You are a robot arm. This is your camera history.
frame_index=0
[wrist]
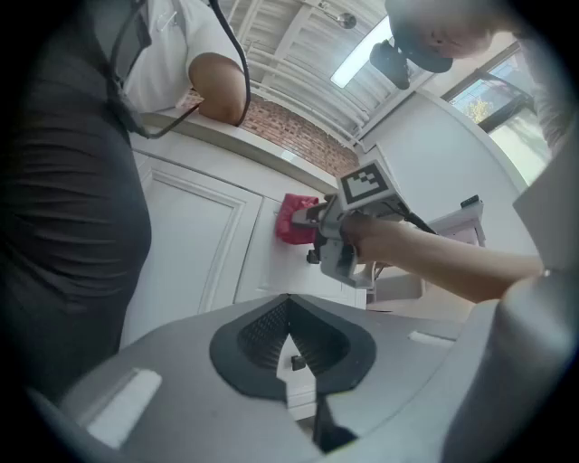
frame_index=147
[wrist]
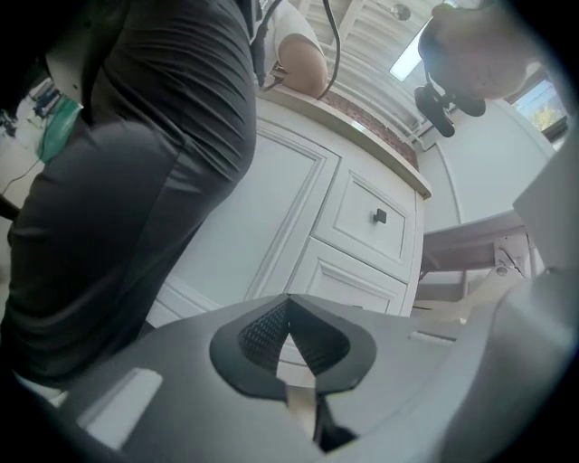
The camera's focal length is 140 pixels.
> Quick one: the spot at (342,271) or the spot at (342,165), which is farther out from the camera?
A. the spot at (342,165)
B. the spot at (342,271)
A
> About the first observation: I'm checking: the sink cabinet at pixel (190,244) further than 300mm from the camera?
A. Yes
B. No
B
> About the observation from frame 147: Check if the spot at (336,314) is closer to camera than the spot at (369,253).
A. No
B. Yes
B
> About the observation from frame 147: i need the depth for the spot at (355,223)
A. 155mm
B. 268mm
B
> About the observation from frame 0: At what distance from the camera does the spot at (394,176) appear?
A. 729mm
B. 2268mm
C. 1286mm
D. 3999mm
C
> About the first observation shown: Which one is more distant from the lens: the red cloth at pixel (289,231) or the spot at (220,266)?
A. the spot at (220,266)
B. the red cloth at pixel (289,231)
B
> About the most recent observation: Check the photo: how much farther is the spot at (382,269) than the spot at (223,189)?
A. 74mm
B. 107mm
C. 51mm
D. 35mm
B
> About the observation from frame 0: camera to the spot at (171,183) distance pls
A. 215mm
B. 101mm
A
